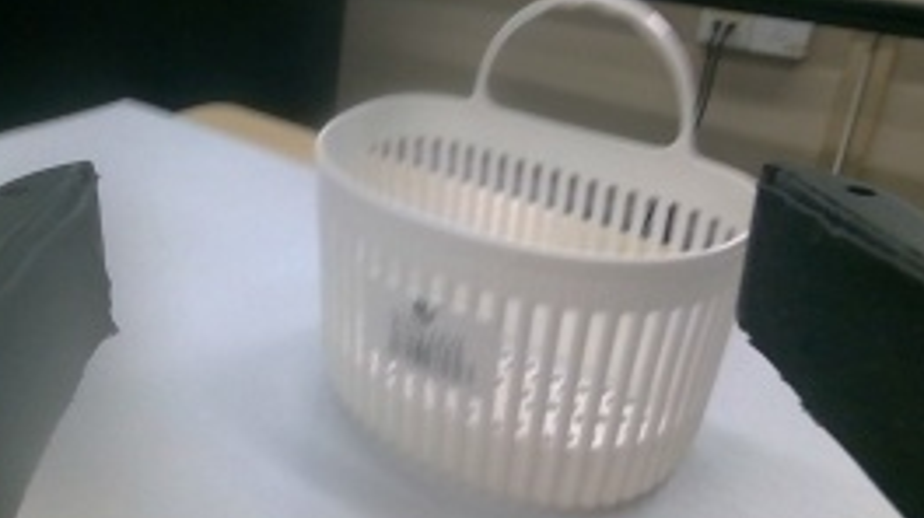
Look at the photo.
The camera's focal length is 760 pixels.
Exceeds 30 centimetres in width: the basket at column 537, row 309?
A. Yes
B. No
B. No

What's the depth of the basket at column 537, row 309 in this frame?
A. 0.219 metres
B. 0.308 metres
A. 0.219 metres

